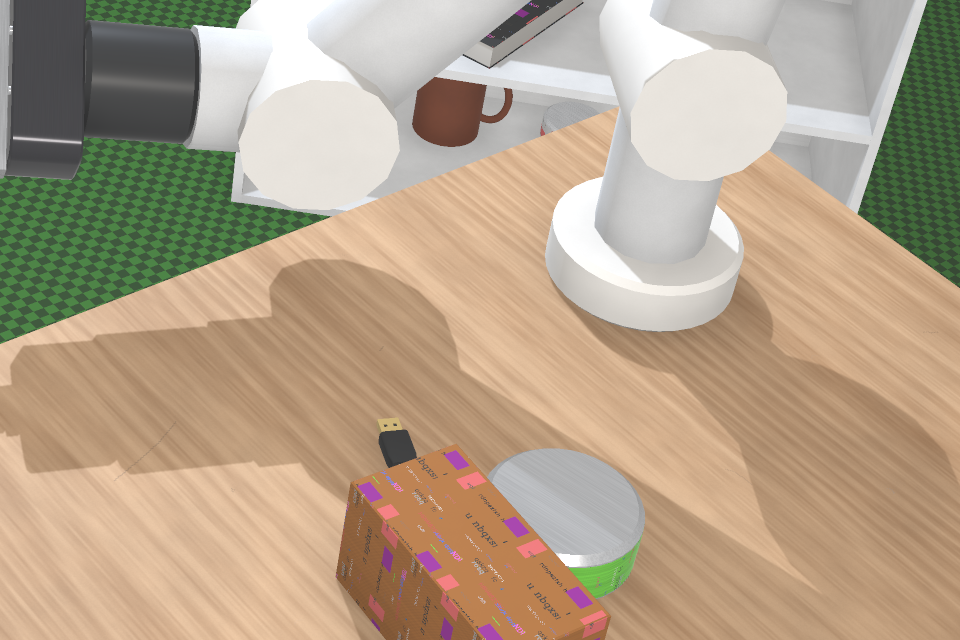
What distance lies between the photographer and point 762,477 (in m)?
1.208

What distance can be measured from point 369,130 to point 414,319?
0.125 m

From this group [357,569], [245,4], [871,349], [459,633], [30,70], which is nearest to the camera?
[459,633]

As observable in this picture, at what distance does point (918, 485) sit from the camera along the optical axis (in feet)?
4.012

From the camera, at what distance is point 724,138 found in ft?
3.981

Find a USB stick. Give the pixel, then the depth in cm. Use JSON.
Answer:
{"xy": [394, 442], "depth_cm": 117.1}

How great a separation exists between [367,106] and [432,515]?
0.255 m

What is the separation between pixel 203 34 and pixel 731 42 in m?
0.287

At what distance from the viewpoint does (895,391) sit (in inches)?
50.53

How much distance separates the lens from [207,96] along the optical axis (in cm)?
118.7

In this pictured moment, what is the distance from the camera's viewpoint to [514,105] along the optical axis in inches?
117.21

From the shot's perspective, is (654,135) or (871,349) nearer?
(654,135)

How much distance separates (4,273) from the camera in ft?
8.417

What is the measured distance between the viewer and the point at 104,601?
3.498 feet

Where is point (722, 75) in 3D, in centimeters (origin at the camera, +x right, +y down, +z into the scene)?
(13.1, -13.2, 118.5)

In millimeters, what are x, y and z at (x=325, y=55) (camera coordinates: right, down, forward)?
(-84, -144, 1194)

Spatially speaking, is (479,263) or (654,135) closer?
(654,135)

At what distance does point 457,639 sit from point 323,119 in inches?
12.64
